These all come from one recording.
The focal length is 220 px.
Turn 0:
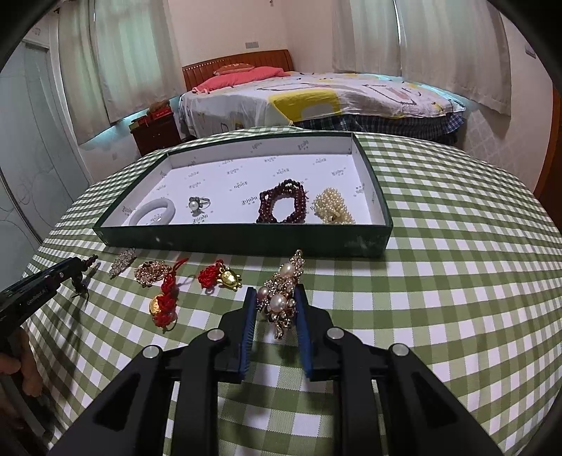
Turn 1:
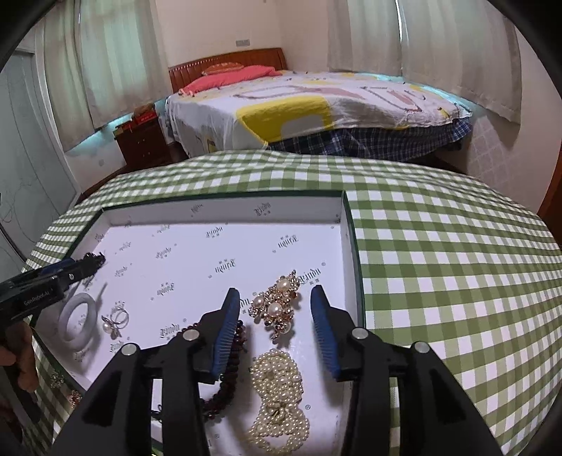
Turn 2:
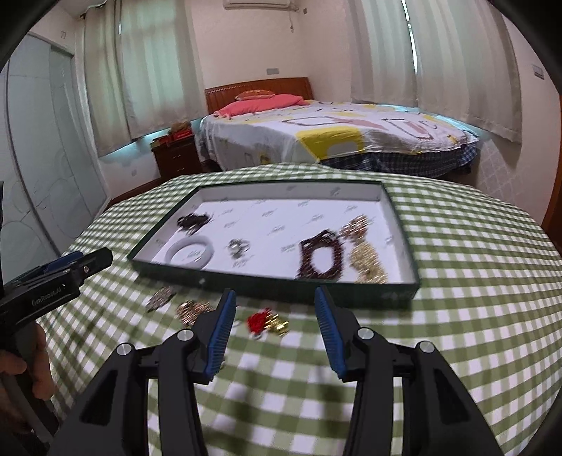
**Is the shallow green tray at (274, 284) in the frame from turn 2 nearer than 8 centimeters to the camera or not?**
No.

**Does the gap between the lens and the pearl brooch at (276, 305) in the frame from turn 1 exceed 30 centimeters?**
No.

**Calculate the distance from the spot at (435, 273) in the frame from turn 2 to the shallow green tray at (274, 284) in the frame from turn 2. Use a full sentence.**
The distance of the spot at (435, 273) in the frame from turn 2 from the shallow green tray at (274, 284) in the frame from turn 2 is about 17.6 centimeters.

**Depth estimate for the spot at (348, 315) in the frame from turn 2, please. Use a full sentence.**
The camera is separated from the spot at (348, 315) in the frame from turn 2 by 9.0 centimeters.

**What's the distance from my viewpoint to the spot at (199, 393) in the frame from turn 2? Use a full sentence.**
From where the picture was taken, the spot at (199, 393) in the frame from turn 2 is about 13.0 centimeters away.

